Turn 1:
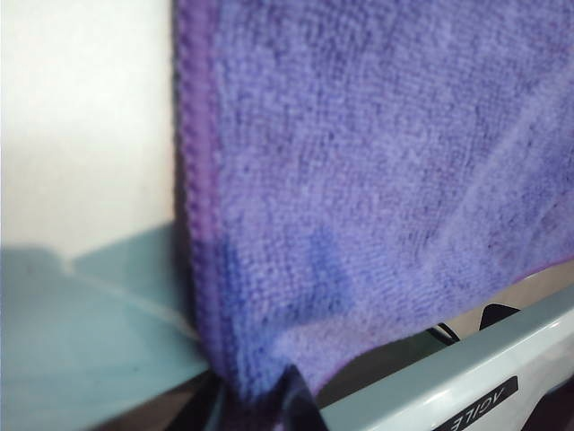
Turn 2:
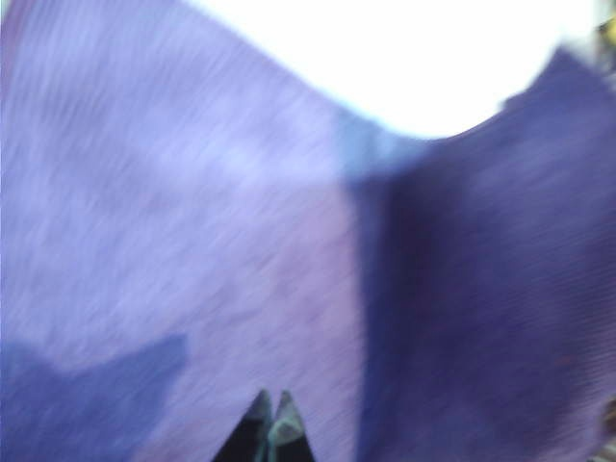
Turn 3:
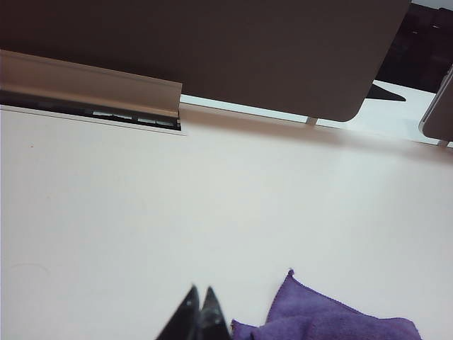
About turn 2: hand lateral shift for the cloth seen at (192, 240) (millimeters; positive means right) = -30
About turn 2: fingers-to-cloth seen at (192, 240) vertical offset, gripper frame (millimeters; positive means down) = -11
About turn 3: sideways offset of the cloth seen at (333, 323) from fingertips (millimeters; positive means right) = 91
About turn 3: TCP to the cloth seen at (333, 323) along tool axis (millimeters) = 108
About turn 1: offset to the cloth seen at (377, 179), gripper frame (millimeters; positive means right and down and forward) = 29, -39, 26
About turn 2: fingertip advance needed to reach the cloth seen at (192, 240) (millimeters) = 54
